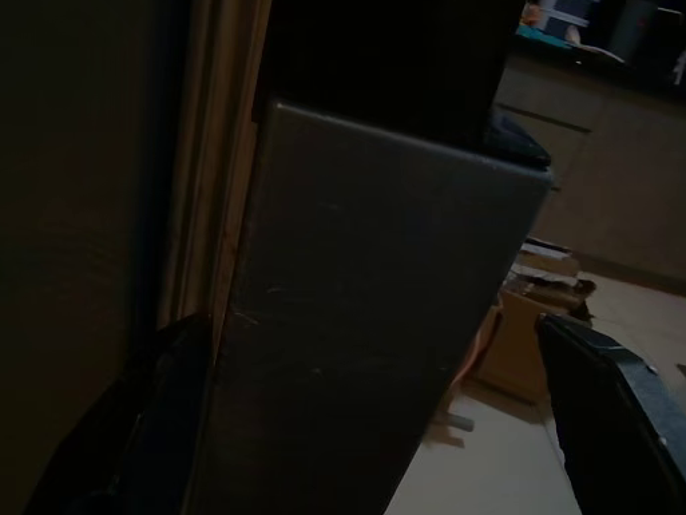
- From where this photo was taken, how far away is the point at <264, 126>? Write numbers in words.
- three inches
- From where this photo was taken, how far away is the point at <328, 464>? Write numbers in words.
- four inches
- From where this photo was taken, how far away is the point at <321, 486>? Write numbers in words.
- five inches
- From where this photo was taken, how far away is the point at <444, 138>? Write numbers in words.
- three inches
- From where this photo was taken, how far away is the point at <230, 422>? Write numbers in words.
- four inches
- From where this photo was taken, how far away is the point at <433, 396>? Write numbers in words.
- four inches
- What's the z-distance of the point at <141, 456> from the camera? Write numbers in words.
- three inches
